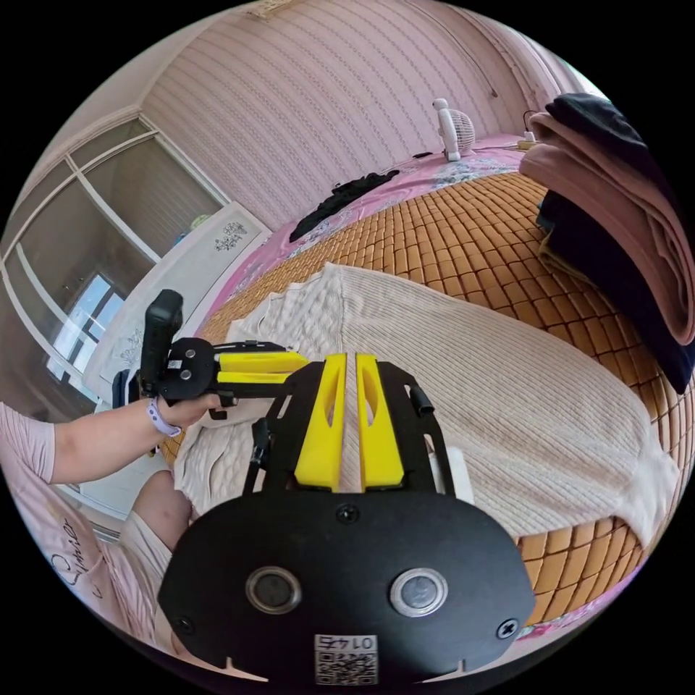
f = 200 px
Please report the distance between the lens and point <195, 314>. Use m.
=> The range from the camera to point <195, 314> is 1.08 m.
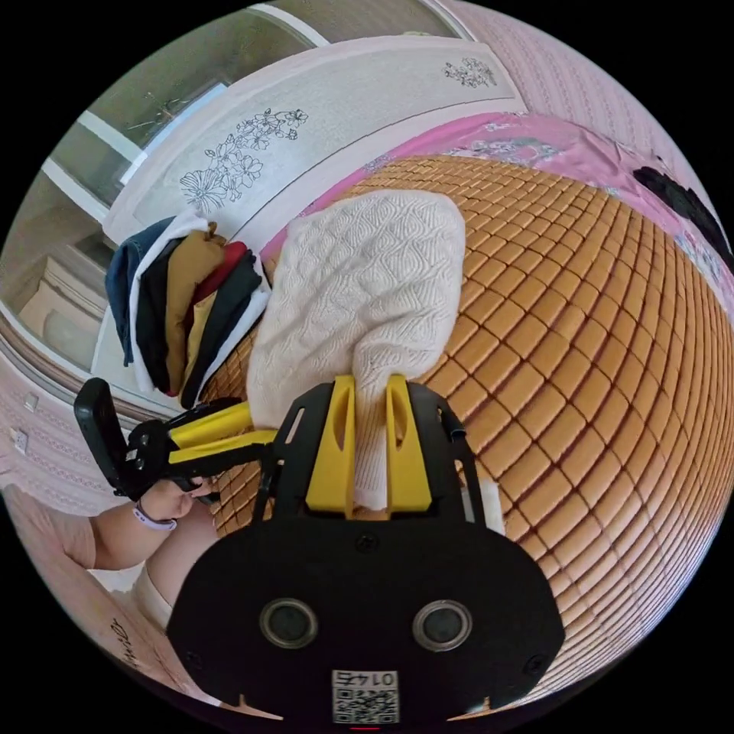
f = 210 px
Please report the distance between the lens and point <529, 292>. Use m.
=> The range from the camera to point <529, 292> is 0.15 m.
